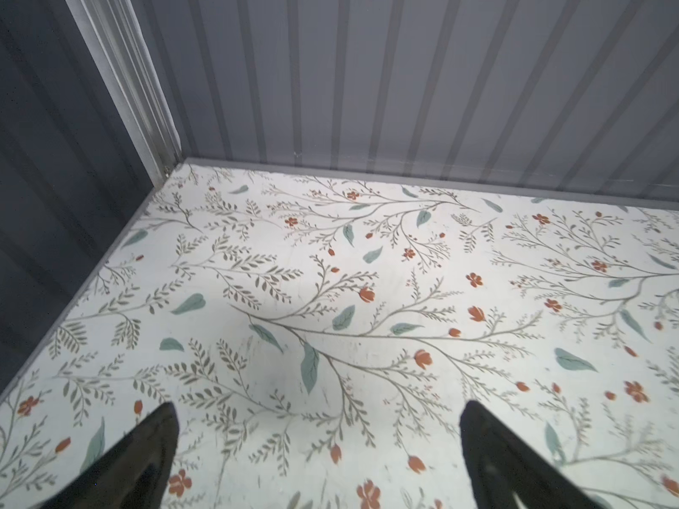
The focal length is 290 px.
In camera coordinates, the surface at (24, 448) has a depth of 0.19 m.
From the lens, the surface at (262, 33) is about 0.33 m away.
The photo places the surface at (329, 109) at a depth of 0.39 m.
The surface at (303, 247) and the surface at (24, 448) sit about 0.27 m from each other.
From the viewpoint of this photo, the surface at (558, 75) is 0.35 m away.
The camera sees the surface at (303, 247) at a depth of 0.32 m.
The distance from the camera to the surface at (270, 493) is 0.19 m.
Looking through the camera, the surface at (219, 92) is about 0.38 m away.
